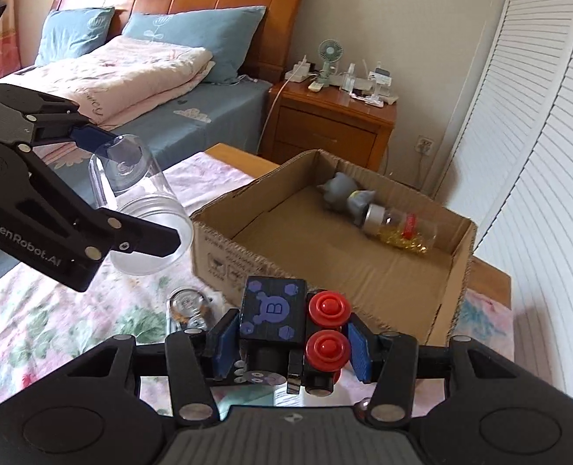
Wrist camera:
Distance of point (x=321, y=209) from the lens?
a. 33.9 in b. 17.6 in
b
Distance of point (x=434, y=302) from the lens?
a. 7.8 in b. 13.2 in
b
Distance of point (x=492, y=249) from the lens?
a. 26.2 in b. 15.8 in
a
Distance of point (x=291, y=15) from the lens?
a. 77.8 in b. 25.1 in c. 137.0 in d. 44.2 in
d
Distance of point (x=182, y=111) from the lens?
a. 35.9 in b. 141.4 in c. 71.3 in
a
Distance of point (x=436, y=150) from the lens?
a. 12.8 in b. 56.3 in c. 26.9 in d. 118.0 in
b
Depth estimate for point (x=125, y=14), please.
a. 10.5 in b. 50.7 in c. 111.4 in d. 23.1 in
b
